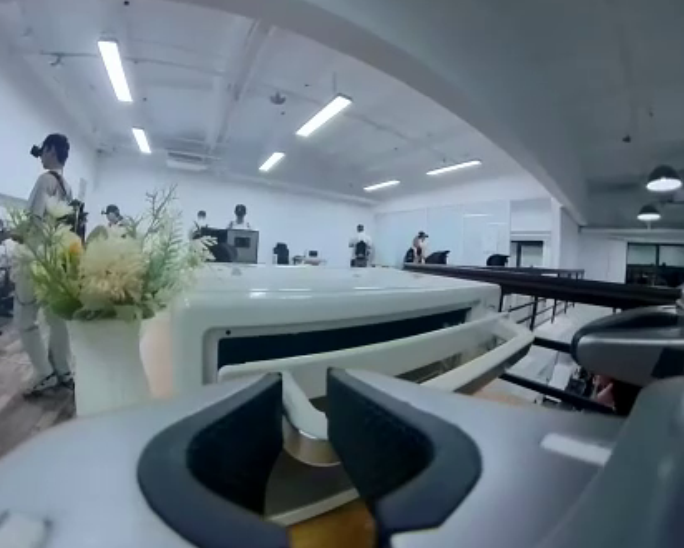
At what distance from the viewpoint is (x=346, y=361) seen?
14.4 centimetres

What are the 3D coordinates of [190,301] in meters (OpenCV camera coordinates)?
(-0.091, 0.018, 0.134)

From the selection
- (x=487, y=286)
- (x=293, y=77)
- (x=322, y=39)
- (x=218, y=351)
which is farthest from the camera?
(x=293, y=77)

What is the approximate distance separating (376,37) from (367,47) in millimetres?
85

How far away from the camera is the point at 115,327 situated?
0.159 metres

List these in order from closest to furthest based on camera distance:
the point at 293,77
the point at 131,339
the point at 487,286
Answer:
the point at 131,339
the point at 487,286
the point at 293,77

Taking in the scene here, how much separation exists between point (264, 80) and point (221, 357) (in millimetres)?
4343

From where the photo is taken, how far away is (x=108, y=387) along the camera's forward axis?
15.6cm

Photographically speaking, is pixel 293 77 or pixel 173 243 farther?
pixel 293 77

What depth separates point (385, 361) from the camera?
16.0 centimetres

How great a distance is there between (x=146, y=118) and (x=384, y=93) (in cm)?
442.3

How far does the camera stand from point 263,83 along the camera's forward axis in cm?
310.8

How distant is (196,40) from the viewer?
191.5 cm

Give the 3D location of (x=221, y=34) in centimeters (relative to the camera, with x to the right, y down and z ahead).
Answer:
(-129.7, -276.0, 190.9)

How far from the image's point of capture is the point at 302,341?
0.621 feet

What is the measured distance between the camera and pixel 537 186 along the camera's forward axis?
15.610ft

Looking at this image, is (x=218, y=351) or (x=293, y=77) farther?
(x=293, y=77)

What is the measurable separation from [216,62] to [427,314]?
3928 mm

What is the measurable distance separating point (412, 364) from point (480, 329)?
102mm

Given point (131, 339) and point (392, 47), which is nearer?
point (131, 339)

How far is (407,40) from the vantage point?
1.069 meters

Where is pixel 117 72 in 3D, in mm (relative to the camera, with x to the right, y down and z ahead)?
(-2322, -2133, 1496)

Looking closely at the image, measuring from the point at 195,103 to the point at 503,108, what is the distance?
444.8 cm
